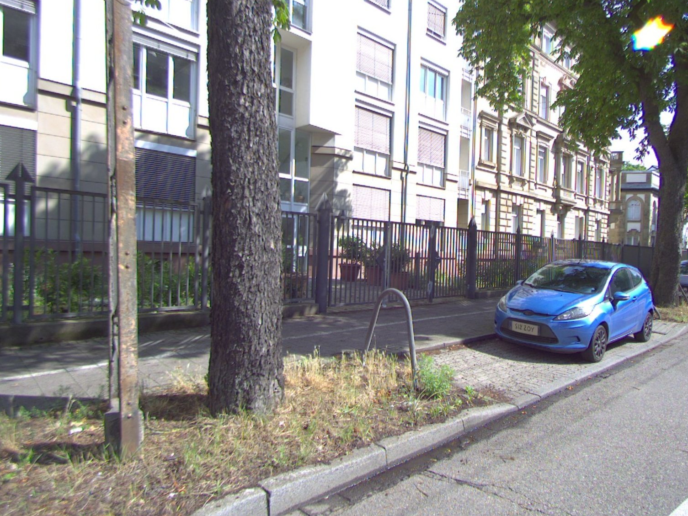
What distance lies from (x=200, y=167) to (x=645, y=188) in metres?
44.6

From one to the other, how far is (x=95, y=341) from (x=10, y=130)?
733 centimetres

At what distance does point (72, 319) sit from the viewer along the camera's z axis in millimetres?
6622

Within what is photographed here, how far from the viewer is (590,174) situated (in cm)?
3214

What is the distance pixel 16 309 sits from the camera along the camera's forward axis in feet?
20.1

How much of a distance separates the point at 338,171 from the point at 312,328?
1037 centimetres

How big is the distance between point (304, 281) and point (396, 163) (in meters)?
9.39

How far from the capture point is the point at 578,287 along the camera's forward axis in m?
8.42

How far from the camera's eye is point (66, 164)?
11555 millimetres

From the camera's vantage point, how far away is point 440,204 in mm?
21156

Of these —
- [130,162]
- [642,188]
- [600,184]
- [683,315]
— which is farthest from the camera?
[642,188]

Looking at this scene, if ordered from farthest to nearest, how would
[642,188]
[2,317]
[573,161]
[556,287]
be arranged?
[642,188] → [573,161] → [556,287] → [2,317]

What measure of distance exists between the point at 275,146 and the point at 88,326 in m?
4.53

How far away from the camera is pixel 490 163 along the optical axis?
2364 centimetres

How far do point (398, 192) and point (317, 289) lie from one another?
10.8 meters

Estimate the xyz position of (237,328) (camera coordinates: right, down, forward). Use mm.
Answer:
(-1727, 1101, 7537)

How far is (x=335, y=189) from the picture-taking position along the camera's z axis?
17.0 meters

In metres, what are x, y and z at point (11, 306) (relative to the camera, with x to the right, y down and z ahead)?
(-4.27, 0.60, 6.17)

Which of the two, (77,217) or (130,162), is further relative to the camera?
(77,217)

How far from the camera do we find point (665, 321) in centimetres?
979

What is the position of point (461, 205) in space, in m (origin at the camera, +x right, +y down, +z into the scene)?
(6.07, -2.58, 22.88)

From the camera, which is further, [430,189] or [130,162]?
[430,189]

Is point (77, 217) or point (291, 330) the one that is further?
point (77, 217)
